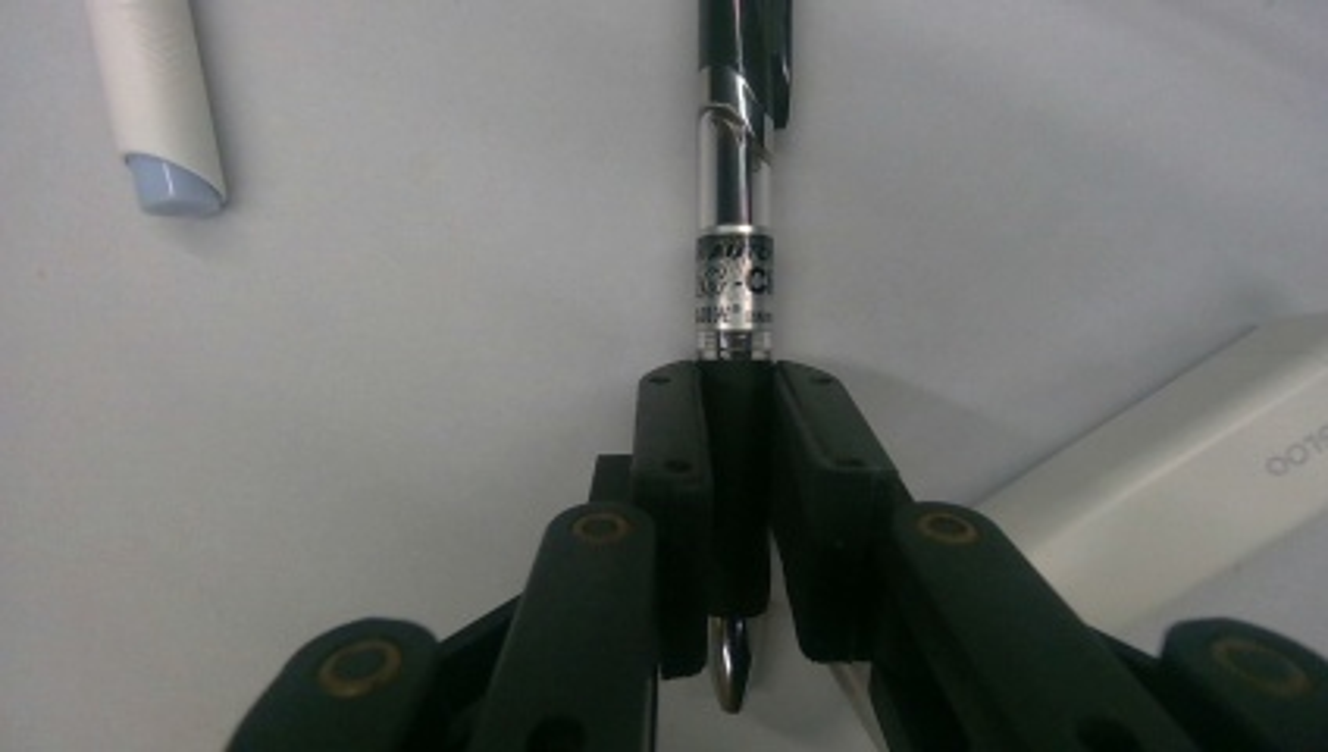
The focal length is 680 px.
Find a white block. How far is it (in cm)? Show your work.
Position in the image: (1157, 471)
Edges: (1145, 400), (1242, 557)
Apparent span = √((1242 − 1145)² + (557 − 400)²) = 185 px
Physical span ≈ 2.4 cm
Depth = focal length × physical span ÷ apparent span = 680 × 2.4 ÷ 185 = 8.8 cm
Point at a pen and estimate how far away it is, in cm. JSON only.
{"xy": [737, 189], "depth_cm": 9.0}
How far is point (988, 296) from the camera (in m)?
0.109
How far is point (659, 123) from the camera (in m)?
0.110
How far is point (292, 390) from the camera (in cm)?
11.1
